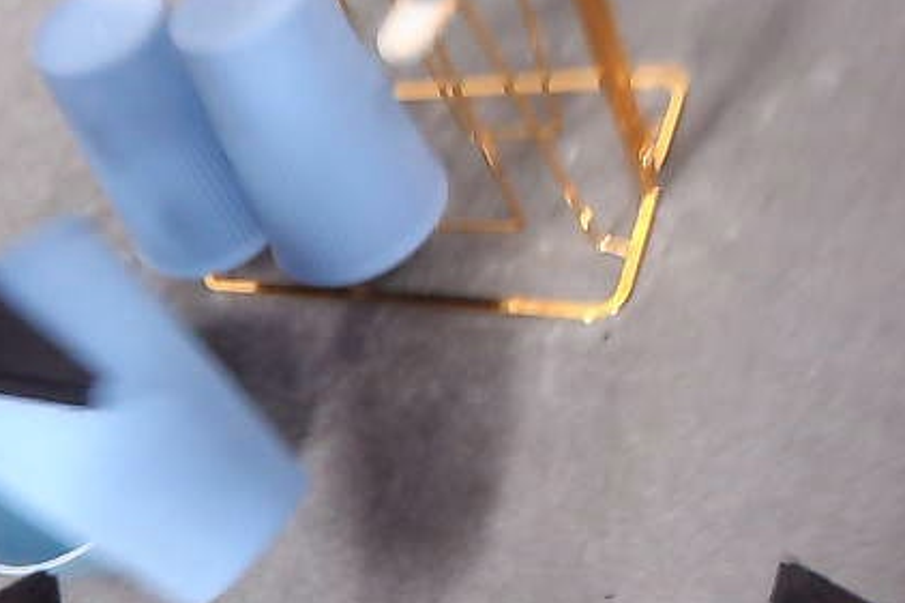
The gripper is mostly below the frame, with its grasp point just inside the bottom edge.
The arm's lateral step to align the jaws with the held cup at (88, 468) is 8.2 cm left.
The arm's lateral step to align the jaws with the bowl at (3, 528) is 17.8 cm left.
Depth-wise, along the approach, the bowl at (3, 528) lies in front of the fingers by 26.0 cm.
